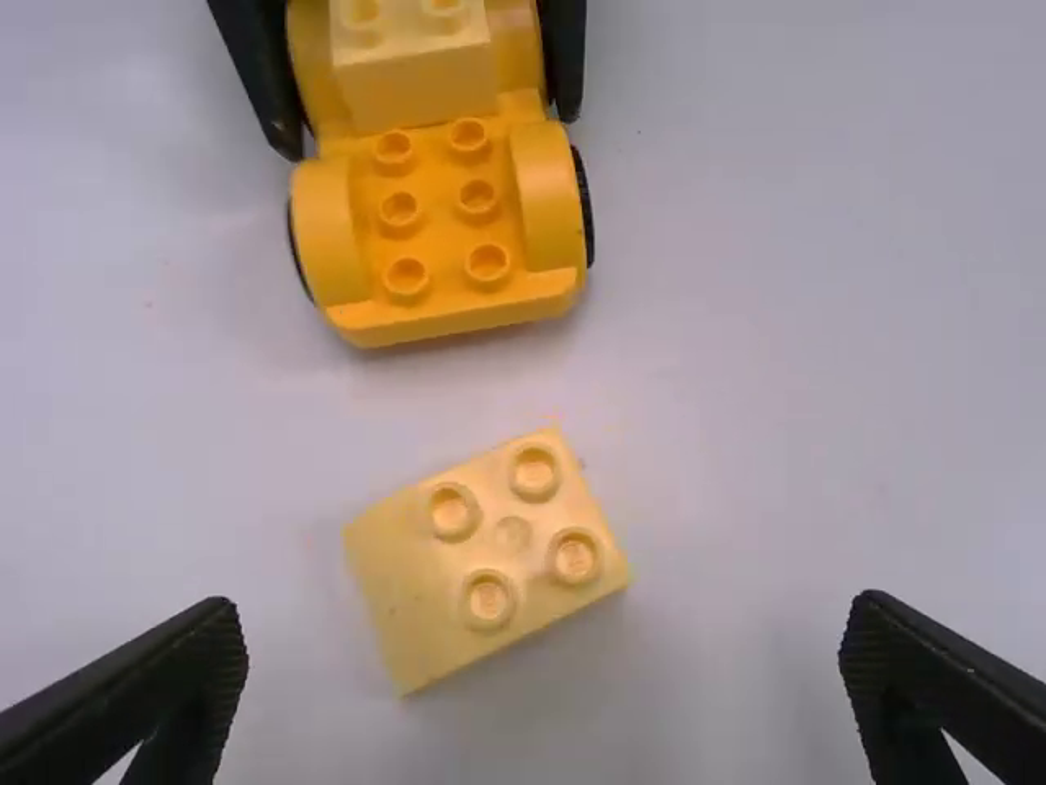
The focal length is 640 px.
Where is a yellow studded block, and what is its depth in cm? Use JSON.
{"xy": [487, 551], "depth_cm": 11.2}
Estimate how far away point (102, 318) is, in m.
0.151
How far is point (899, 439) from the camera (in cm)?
13.6
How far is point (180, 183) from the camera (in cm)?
16.4
